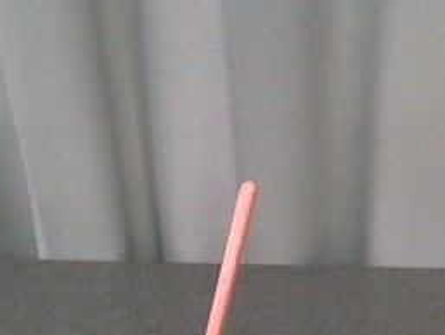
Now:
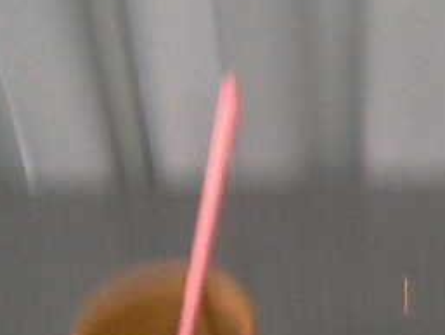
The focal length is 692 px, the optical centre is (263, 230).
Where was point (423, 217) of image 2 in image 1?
[427, 310]
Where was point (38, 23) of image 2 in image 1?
[62, 109]
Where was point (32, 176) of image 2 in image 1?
[44, 253]
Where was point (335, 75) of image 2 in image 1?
[343, 168]
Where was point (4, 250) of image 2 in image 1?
[13, 327]
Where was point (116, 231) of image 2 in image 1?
[124, 312]
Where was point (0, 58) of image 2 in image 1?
[23, 140]
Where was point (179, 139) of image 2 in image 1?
[190, 224]
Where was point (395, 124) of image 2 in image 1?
[401, 217]
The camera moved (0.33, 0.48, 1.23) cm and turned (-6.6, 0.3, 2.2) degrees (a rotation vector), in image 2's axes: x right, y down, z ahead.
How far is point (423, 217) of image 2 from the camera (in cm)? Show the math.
Match in image 1: (427, 310)
Lens distortion: small
Corrected for the turn = (427, 310) rotated by (6.6, -0.3, -2.2) degrees = (424, 224)
Parallax in y = 224 − 217 = 7 px, too small to triangulate
Depth ≈ 57.1 cm
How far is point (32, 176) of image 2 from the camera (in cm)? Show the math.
Match in image 1: (44, 253)
Lens distortion: small
Corrected for the turn = (44, 253) rotated by (6.6, -0.3, -2.2) degrees = (39, 182)
Parallax in x = 39 − 32 = 7 px, too small to triangulate
Depth ≈ 65.0 cm
